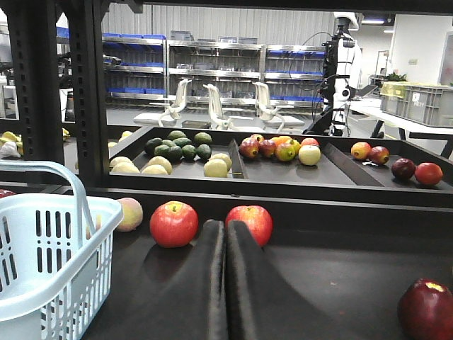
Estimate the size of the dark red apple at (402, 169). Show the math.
True span ≈ 7.1 cm
Endpoints: (398, 178), (408, 159)
Span in pixels = sqrt((408 - 398)^2 + (178 - 159)^2) = 21 px
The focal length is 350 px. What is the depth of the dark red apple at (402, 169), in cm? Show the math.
Depth = focal length * true span / span in pixels = 350 * 7.1 / 21 = 118.3 cm
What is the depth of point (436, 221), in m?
0.798
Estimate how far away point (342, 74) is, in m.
2.203
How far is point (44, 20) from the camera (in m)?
0.805
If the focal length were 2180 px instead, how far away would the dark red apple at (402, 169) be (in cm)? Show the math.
Depth = focal length * true span / span in pixels = 2180 * 7.1 / 21 = 737.0 cm
